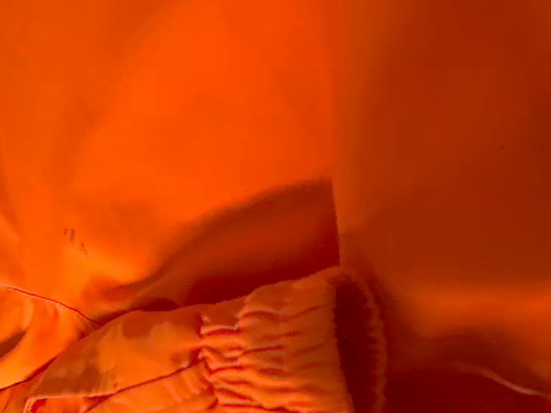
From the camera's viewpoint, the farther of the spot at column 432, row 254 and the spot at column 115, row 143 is the spot at column 115, row 143.
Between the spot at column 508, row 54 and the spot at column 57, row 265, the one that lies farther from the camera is the spot at column 57, row 265.
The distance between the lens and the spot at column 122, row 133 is 15.5 centimetres.
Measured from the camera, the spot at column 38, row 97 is 17.6 centimetres away.
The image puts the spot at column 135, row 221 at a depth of 16.1 centimetres.
